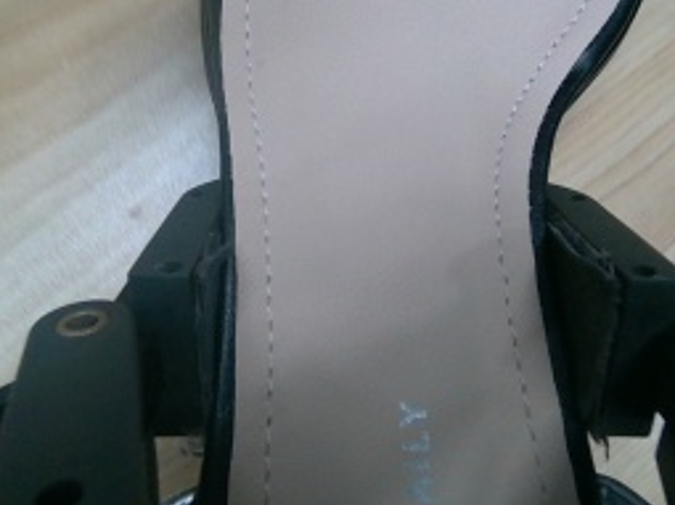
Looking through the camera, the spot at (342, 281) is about 9cm away.
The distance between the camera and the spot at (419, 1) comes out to 9cm.
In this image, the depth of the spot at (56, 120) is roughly 13cm.
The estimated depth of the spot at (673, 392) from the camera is 7cm.
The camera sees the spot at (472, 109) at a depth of 9cm.
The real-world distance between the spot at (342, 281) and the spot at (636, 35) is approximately 13cm.
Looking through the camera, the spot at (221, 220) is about 9cm away.
